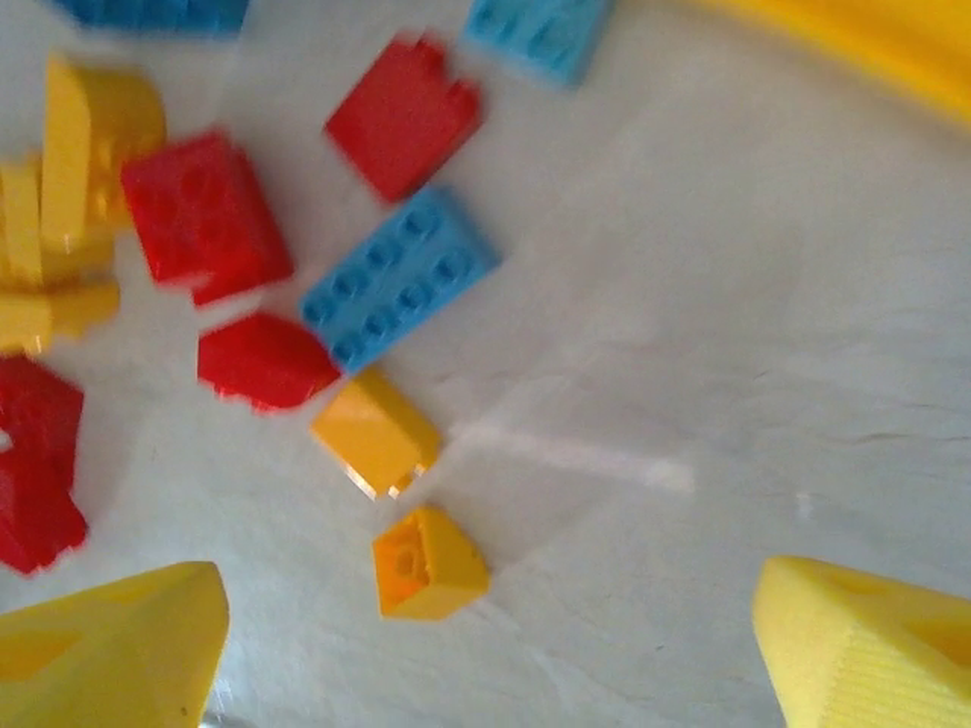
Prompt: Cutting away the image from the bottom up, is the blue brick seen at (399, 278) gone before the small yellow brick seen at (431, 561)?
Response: no

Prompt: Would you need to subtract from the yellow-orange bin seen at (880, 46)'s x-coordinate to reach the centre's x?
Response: yes

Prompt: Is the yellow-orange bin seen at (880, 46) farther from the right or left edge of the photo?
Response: left

